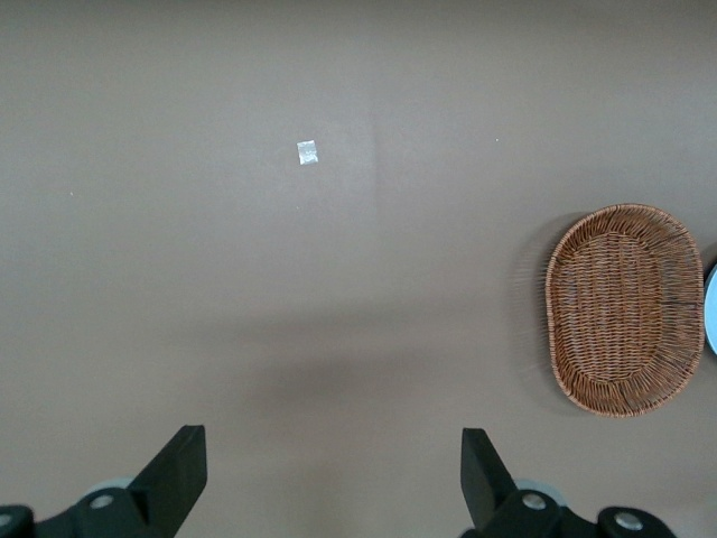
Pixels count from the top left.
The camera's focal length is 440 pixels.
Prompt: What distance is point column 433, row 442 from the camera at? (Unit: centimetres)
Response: 64.2

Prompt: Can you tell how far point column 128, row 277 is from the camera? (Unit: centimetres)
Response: 59.4

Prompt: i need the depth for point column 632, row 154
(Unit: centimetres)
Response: 61.6

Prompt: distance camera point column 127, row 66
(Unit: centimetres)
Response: 56.7

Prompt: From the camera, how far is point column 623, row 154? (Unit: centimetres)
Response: 61.5

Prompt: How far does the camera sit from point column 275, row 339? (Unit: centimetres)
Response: 61.5

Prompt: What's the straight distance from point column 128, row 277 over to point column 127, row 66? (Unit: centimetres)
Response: 27.8

